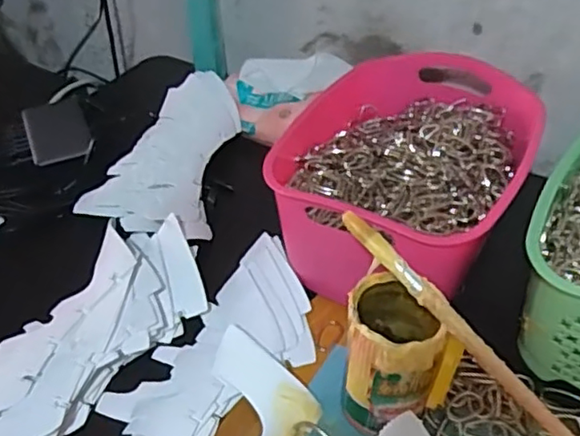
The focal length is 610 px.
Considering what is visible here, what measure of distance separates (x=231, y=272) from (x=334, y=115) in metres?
0.19

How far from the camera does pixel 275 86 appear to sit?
763mm

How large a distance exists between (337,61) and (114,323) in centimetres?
43.0

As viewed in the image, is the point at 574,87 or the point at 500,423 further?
the point at 574,87

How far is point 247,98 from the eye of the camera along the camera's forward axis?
756 millimetres

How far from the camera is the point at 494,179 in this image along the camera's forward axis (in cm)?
57.3

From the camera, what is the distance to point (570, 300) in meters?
0.44

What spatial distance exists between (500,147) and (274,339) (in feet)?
0.92

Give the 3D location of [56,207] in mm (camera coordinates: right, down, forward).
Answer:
(-260, -12, 662)

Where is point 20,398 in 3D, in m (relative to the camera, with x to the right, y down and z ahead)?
(-0.210, 0.140, 0.458)

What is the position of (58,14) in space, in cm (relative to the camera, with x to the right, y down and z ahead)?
(-38.8, -34.0, 100.1)

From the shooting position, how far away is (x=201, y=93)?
736 millimetres

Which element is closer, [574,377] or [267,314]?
[574,377]

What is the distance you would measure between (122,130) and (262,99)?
17.3cm

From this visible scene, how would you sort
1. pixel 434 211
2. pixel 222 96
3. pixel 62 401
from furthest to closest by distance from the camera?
pixel 222 96
pixel 434 211
pixel 62 401

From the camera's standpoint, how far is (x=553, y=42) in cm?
62.2

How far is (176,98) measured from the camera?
74.4cm

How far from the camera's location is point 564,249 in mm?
482

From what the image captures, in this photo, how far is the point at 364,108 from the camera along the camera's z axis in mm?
637

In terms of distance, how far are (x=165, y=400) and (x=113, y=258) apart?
0.15m

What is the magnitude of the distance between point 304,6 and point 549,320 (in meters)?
0.46

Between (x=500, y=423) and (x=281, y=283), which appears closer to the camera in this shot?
(x=500, y=423)

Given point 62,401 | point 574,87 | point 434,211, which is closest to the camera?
point 62,401
